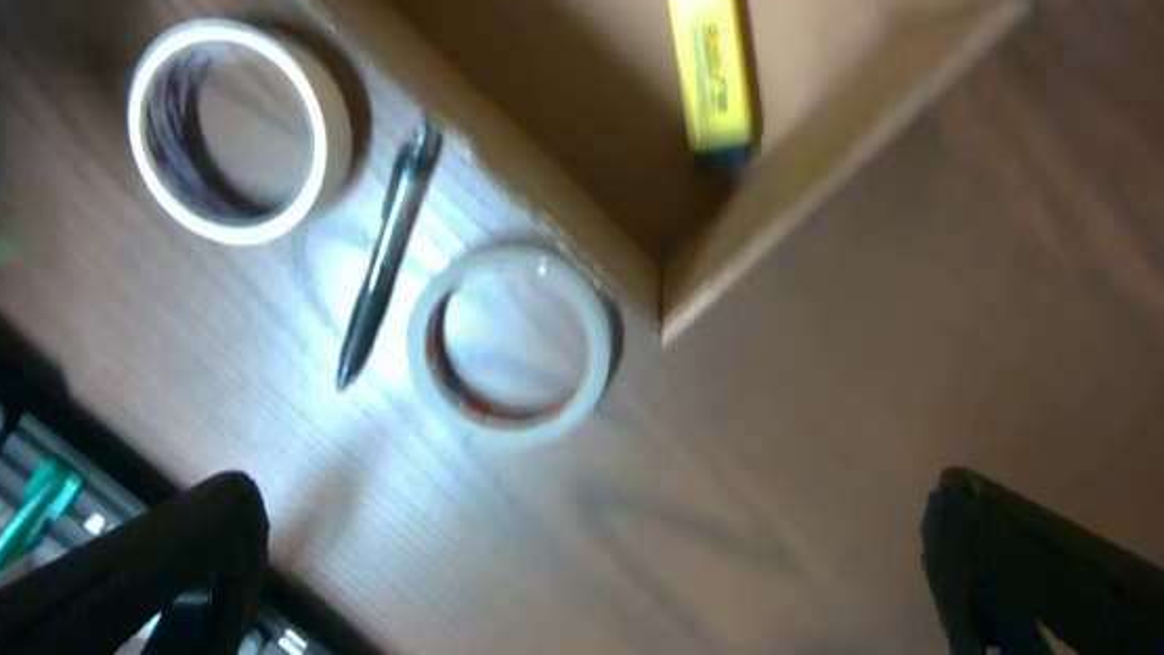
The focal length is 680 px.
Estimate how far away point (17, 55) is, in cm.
31.3
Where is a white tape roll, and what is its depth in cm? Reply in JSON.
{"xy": [227, 221], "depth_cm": 30.3}
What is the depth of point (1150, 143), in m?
0.262
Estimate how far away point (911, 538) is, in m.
0.317
